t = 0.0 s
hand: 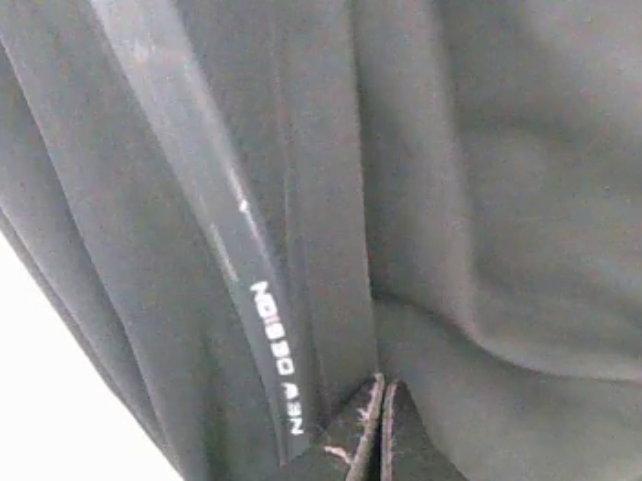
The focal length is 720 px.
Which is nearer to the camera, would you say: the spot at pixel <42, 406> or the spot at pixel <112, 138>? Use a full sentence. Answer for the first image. Of the spot at pixel <112, 138> and the spot at pixel <42, 406>, the one nearer the lens is the spot at pixel <112, 138>.
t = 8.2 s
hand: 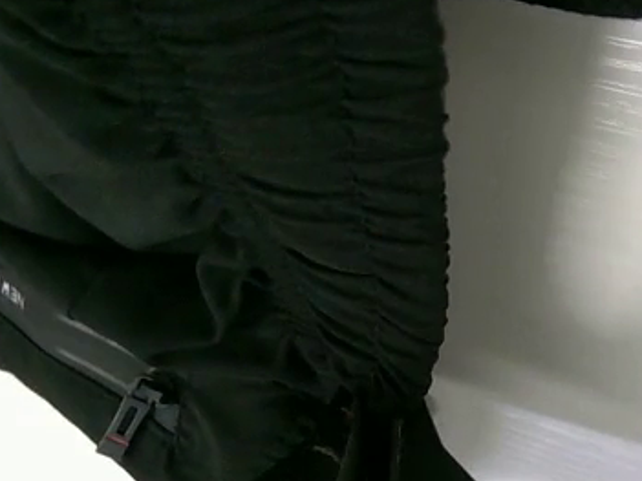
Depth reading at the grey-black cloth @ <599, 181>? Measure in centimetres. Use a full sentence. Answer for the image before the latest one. From the lens, the grey-black cloth @ <599, 181> is about 15.2 cm away.
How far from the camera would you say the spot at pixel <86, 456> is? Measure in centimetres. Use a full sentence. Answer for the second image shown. The z-distance from the camera to the spot at pixel <86, 456> is 26.0 cm.
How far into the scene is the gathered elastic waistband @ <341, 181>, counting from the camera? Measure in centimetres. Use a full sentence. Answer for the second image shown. The distance between the lens and the gathered elastic waistband @ <341, 181> is 11.9 cm.
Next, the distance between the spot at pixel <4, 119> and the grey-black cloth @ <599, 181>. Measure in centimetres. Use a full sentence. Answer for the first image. A string stretched from the spot at pixel <4, 119> to the grey-black cloth @ <599, 181> would measure 12.3 cm.
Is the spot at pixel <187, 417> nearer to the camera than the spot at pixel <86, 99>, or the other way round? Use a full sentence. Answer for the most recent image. Between the spot at pixel <187, 417> and the spot at pixel <86, 99>, the nearer to the camera turns out to be the spot at pixel <86, 99>.
